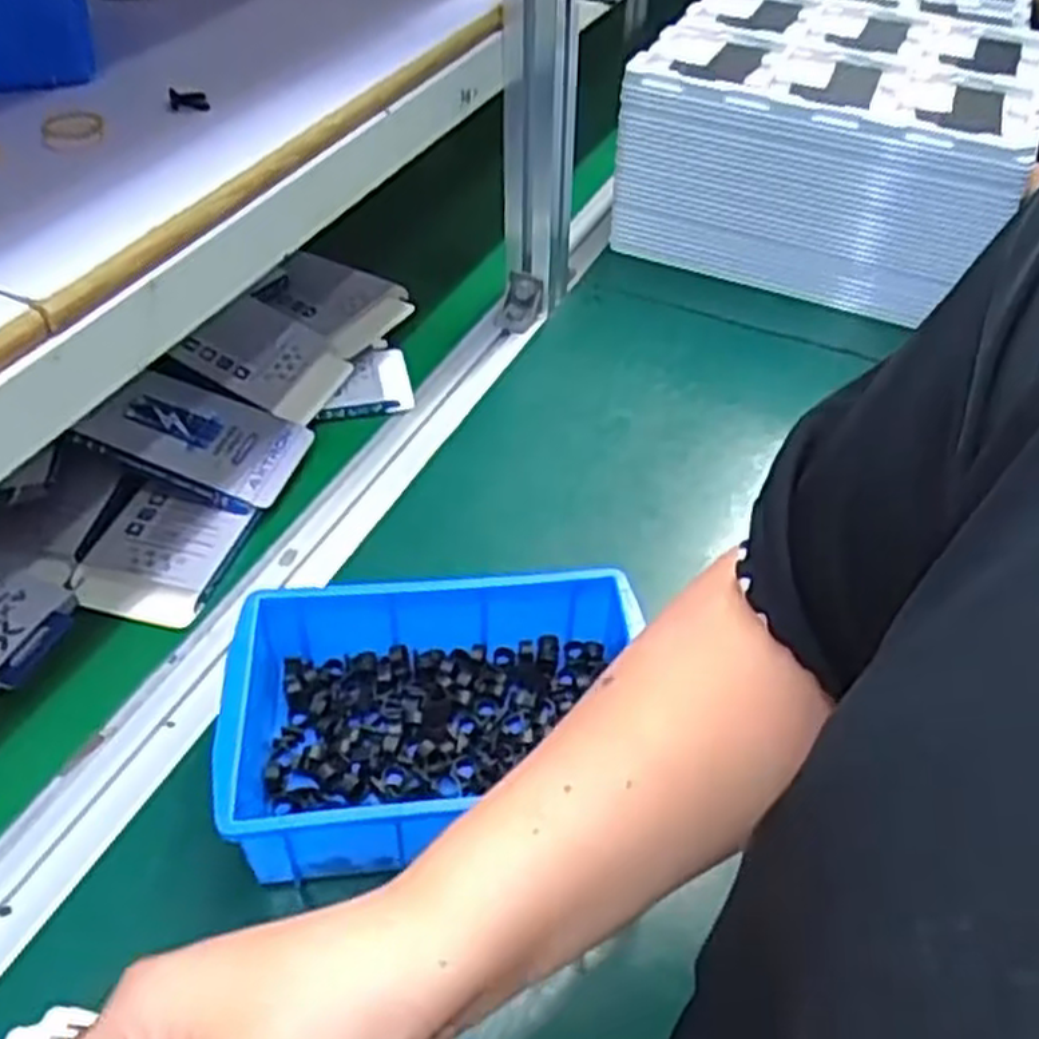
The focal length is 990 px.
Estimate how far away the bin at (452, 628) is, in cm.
48.6
